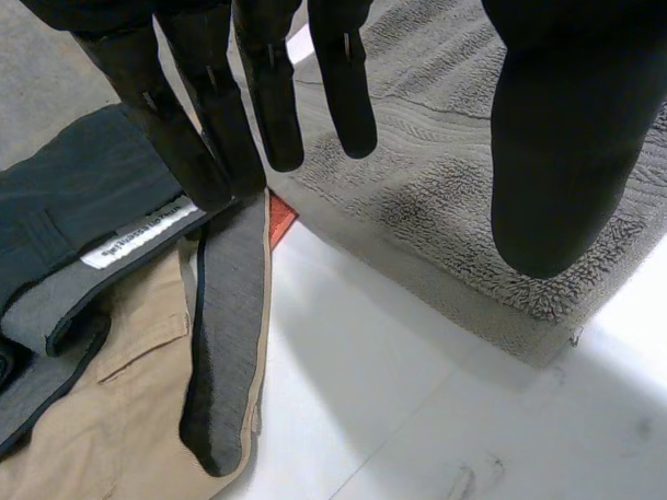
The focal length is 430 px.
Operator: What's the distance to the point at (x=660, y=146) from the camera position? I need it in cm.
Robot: Maybe 16 centimeters.
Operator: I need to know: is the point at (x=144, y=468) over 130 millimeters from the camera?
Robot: yes
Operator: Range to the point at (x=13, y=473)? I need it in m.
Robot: It's roughly 0.20 meters from the lens.
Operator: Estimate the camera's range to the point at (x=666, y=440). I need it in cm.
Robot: About 11 centimeters.
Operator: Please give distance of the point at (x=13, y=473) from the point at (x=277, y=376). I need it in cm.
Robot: Close to 13 centimeters.
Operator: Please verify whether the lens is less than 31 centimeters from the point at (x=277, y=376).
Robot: yes
